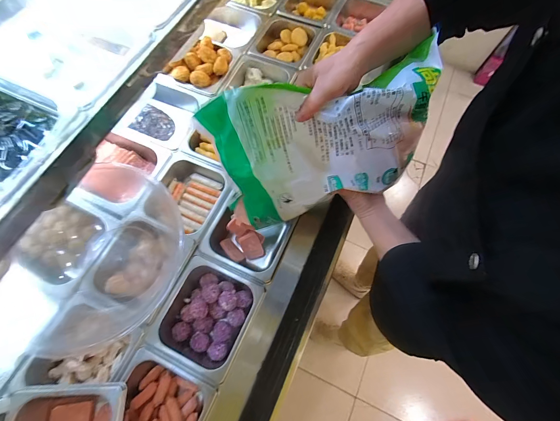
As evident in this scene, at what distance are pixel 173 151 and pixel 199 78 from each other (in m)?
0.21

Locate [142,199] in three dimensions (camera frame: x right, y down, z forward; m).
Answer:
(-0.288, -0.022, 0.562)

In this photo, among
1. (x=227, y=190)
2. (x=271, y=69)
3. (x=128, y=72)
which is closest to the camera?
(x=128, y=72)

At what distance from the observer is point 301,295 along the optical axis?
49.3 centimetres

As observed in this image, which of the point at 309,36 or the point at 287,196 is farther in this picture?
the point at 309,36

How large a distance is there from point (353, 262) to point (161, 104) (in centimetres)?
95.9

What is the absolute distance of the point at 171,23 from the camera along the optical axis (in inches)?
16.34

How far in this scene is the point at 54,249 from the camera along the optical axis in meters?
0.57

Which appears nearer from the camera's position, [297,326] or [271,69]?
[297,326]

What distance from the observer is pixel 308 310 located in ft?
1.60

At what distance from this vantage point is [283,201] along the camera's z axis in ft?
1.50

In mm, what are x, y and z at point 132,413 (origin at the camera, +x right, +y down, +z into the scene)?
(-248, 342, 452)

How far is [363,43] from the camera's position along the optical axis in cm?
33.6

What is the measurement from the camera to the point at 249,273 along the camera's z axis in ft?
1.66

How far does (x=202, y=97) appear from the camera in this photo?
67.4 cm

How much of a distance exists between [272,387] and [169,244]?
0.33m

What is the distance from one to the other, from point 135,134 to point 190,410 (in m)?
0.57

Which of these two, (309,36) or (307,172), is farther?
(309,36)

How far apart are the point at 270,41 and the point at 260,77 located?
14.3 cm

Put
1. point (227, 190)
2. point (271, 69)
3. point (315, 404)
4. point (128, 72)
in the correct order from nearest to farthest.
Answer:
point (128, 72), point (227, 190), point (271, 69), point (315, 404)

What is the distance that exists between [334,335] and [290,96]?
3.250 ft

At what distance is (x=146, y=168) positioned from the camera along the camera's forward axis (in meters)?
0.65

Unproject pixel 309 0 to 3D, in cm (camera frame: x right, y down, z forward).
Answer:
(9.4, -66.5, 85.3)
